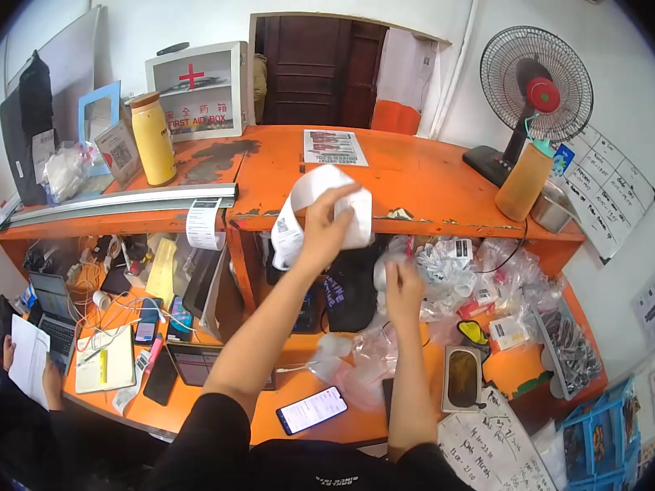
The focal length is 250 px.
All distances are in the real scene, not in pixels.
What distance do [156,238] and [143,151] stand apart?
0.350 metres

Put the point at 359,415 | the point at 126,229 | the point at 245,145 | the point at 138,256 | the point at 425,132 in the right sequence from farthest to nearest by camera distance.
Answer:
the point at 425,132 > the point at 138,256 > the point at 245,145 > the point at 359,415 > the point at 126,229

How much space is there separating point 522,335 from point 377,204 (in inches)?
28.20

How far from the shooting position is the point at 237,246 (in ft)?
1.631

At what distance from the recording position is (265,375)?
32.4 centimetres

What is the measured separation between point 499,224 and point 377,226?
1.052 ft

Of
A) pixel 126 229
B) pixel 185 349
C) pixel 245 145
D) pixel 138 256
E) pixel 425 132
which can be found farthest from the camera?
pixel 425 132

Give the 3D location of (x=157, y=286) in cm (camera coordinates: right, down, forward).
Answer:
(-55.2, 12.8, 67.7)

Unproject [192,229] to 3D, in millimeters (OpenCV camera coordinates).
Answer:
(-238, -30, 401)

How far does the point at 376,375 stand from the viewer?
1.994ft

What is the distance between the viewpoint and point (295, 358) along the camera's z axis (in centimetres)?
59.9

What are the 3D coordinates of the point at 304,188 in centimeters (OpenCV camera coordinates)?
(-3.7, -9.3, 40.0)

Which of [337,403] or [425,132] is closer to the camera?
[337,403]

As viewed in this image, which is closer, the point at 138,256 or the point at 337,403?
the point at 337,403

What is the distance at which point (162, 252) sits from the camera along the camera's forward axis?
2.181ft

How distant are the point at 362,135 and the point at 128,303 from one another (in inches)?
37.64

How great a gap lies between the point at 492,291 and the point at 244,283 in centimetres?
75.5

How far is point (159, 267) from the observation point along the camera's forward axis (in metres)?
0.668

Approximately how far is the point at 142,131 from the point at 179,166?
0.529 ft

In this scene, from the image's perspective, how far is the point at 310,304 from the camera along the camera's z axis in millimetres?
691

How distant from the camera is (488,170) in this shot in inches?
25.39

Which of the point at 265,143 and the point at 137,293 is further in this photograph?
the point at 137,293

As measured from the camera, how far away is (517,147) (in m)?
0.586
